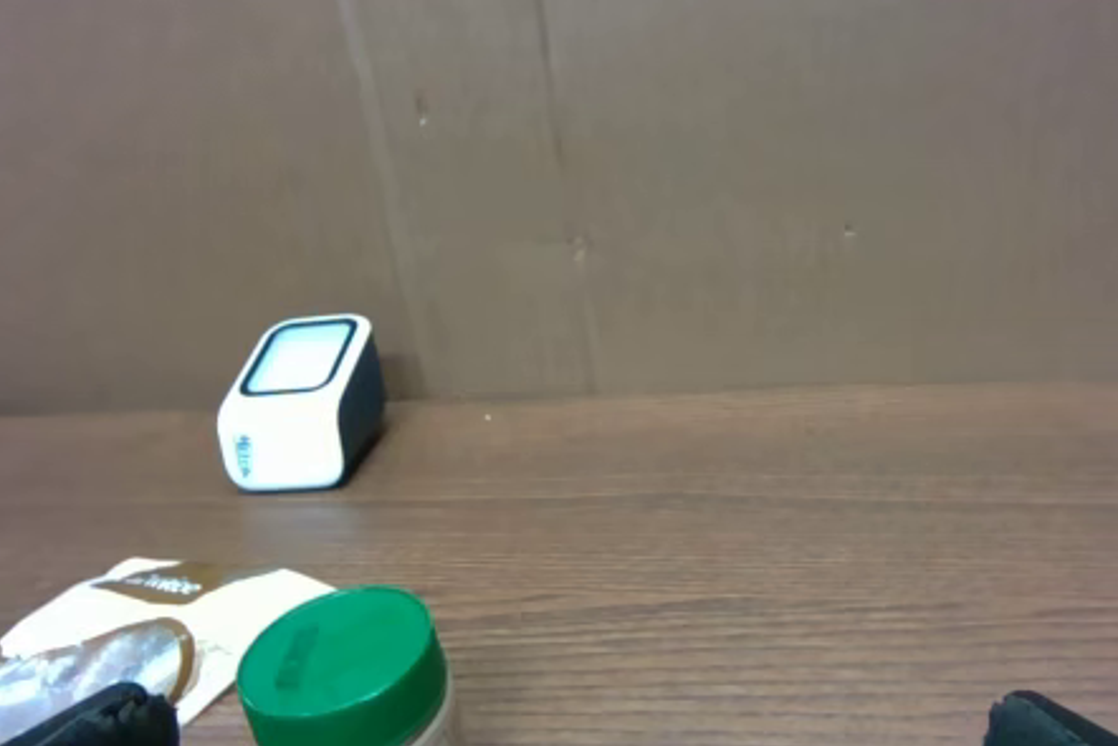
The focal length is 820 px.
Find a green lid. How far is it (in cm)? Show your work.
Position in the image: (340, 673)
Edges: (245, 712), (440, 647)
Size in the image = √((440 - 245)² + (712 - 647)²) = 206 px
True size ≈ 6.2 cm
Depth = focal length · true size / size in the image = 820 · 6.2 / 206 = 24.7 cm
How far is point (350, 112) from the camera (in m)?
0.607
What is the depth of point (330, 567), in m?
0.479
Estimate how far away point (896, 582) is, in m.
0.401
